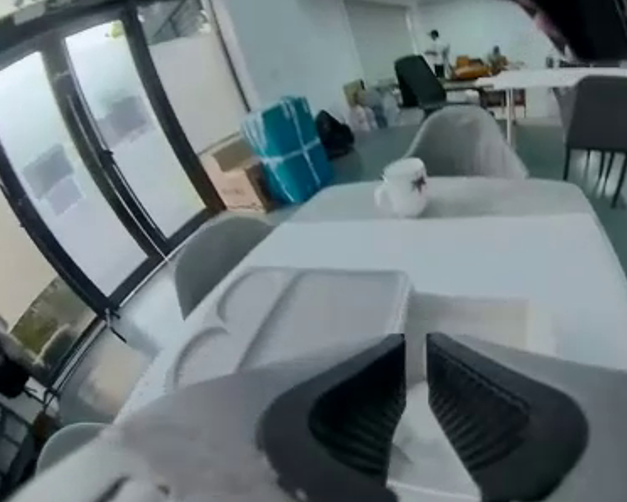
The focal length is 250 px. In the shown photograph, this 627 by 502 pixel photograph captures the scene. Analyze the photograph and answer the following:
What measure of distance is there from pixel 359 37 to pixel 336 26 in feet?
2.374

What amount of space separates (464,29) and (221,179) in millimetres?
6270

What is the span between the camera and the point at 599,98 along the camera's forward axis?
0.469 m

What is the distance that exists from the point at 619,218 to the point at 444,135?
4.069 ft

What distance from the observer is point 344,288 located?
275 millimetres

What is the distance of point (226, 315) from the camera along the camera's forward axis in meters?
0.323

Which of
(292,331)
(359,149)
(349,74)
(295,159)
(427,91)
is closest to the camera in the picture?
(292,331)

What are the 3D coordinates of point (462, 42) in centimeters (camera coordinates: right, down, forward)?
(322.1, -507.8, 411.3)

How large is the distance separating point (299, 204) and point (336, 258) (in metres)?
1.930

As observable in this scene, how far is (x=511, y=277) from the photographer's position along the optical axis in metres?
0.248

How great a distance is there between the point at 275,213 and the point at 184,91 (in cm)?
161.9

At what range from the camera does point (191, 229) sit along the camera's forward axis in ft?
9.115

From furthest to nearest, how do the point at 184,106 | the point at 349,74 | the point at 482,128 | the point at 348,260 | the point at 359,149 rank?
the point at 349,74 → the point at 359,149 → the point at 184,106 → the point at 482,128 → the point at 348,260

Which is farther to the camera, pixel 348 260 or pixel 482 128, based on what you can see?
pixel 482 128

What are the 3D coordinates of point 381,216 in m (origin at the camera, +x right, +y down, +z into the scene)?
(0.127, -0.064, 0.470)

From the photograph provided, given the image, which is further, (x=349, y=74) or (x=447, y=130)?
(x=349, y=74)

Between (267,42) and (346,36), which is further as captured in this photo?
(346,36)

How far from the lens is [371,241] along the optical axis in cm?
42.4

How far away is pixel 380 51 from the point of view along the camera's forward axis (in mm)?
3967

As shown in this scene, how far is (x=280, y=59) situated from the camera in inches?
106.21

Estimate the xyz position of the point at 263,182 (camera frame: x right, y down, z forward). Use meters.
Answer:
(-0.470, -0.604, 2.365)

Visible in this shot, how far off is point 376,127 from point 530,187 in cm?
385.8

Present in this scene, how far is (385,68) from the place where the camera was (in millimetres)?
4194
